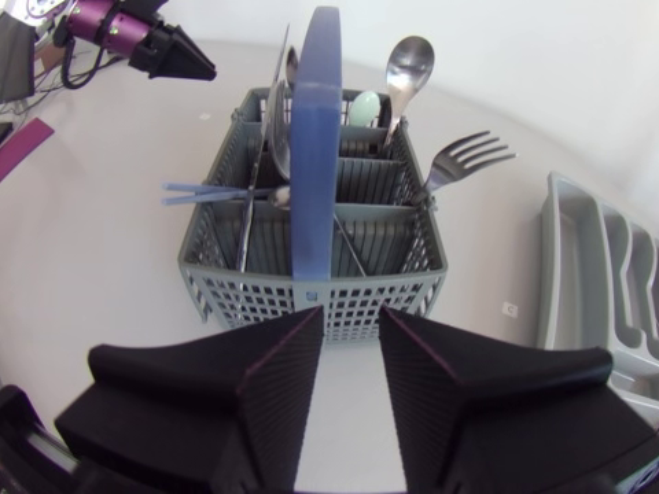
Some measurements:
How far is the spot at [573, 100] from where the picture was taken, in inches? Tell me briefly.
From the viewpoint of this photo, the spot at [573, 100] is 17.9 inches away.

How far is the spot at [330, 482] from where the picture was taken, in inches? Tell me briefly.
From the viewpoint of this photo, the spot at [330, 482] is 7.3 inches away.

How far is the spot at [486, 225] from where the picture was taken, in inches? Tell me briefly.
From the viewpoint of this photo, the spot at [486, 225] is 13.9 inches away.

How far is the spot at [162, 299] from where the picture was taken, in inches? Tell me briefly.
From the viewpoint of this photo, the spot at [162, 299] is 10.6 inches away.

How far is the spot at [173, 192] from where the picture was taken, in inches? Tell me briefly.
From the viewpoint of this photo, the spot at [173, 192] is 14.0 inches away.

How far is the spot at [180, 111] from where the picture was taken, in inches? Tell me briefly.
From the viewpoint of this photo, the spot at [180, 111] is 19.0 inches away.

